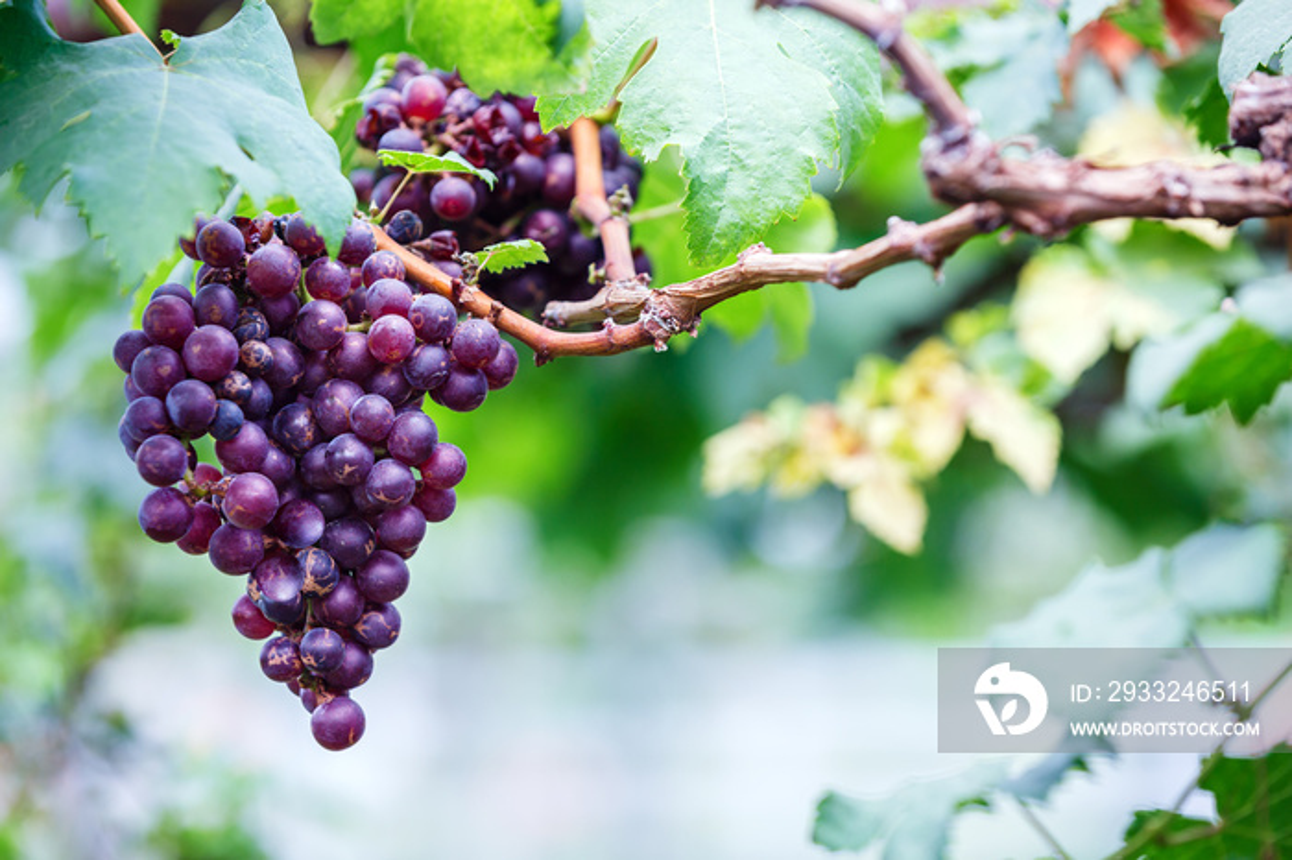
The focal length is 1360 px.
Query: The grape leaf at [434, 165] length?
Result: 3.8 cm
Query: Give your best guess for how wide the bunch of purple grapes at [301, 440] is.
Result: 11.3 cm
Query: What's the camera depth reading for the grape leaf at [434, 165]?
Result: 42.0 cm
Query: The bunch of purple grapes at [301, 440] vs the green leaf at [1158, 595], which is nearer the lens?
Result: the bunch of purple grapes
